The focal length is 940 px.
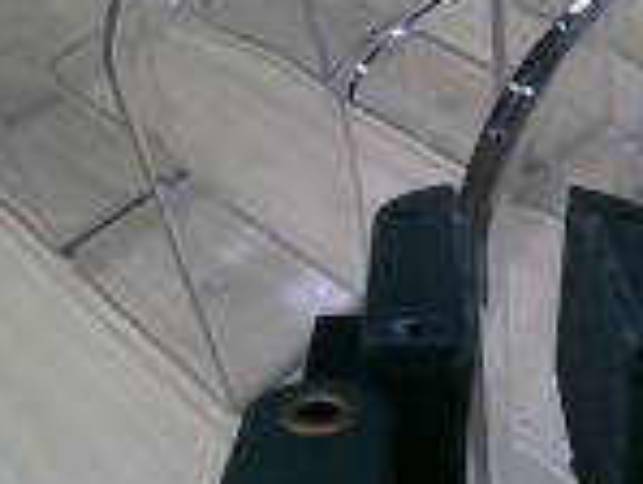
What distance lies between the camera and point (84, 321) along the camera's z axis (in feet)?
0.875

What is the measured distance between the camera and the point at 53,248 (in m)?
0.286

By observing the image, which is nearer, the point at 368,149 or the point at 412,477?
the point at 412,477

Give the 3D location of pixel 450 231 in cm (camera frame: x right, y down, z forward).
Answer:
(1.3, -0.1, 8.9)

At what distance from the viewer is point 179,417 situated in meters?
0.241

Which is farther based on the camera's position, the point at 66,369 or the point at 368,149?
the point at 368,149

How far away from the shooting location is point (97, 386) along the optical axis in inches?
9.89

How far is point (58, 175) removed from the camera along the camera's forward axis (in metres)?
0.283

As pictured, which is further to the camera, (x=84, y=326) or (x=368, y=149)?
(x=368, y=149)

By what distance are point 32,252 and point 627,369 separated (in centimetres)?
24.3

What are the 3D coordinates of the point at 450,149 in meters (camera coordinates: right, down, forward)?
(0.040, -0.028, 0.282)

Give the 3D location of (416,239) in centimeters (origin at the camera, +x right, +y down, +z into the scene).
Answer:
(0.9, 0.0, 9.0)

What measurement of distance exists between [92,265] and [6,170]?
0.057m

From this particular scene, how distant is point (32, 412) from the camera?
0.818 ft

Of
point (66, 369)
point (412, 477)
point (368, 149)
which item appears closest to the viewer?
point (412, 477)

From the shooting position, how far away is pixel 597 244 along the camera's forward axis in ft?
0.281

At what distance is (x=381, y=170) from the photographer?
0.933 ft

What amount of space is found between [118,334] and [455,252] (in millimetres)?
189

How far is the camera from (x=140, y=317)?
26.4 centimetres

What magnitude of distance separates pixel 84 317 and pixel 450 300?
0.672 feet

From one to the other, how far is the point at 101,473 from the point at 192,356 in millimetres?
37

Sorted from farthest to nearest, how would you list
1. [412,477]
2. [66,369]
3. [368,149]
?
1. [368,149]
2. [66,369]
3. [412,477]
